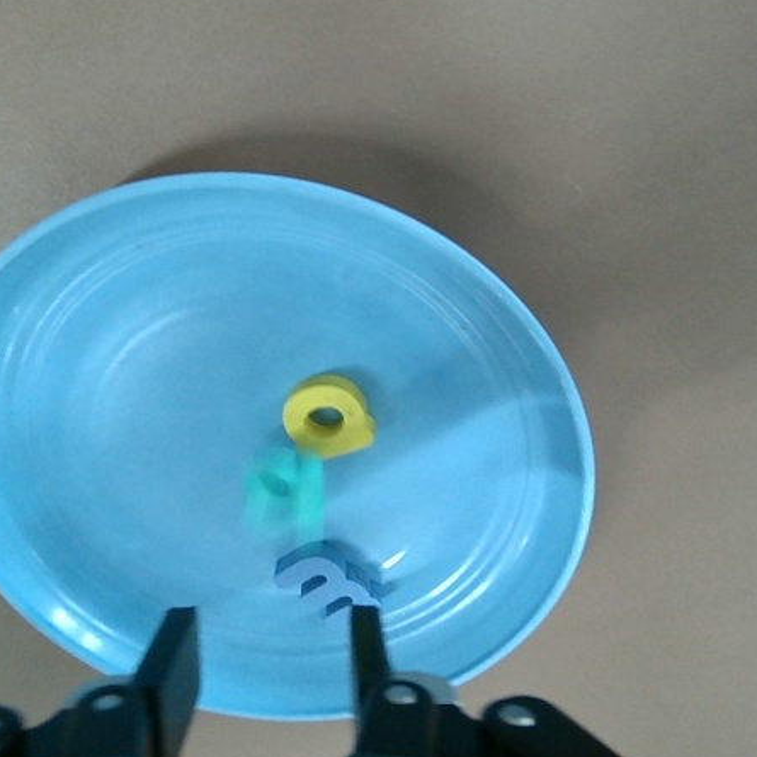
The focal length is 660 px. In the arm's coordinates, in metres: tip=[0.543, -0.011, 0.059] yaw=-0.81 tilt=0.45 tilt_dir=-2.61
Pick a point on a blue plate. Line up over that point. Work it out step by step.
Blue plate: at (87, 422)
Where the gripper would land: (302, 491)
Gap right in the image: about -0.068 m
Gap up in the image: about 0.025 m
Image right, in the arm's axes = (cos(yaw), sin(yaw)) = (cos(-0.81), sin(-0.81)) = (0.689, -0.724)
Image up, in the arm's axes = (-sin(yaw), cos(yaw)) = (0.724, 0.689)
Move = gap right * image right + gap up * image up = -0.068 * (0.689, -0.724) + 0.025 * (0.724, 0.689) = (-0.029, 0.066) m
Target = tip + move = (0.543, -0.011) + (-0.029, 0.066) = (0.514, 0.055) m
Distance to move = sqrt((-0.029)^2 + 0.066^2) = 0.072 m
Lined up before moving (within 0.02 m)? 0.072 >= 0.02, so no
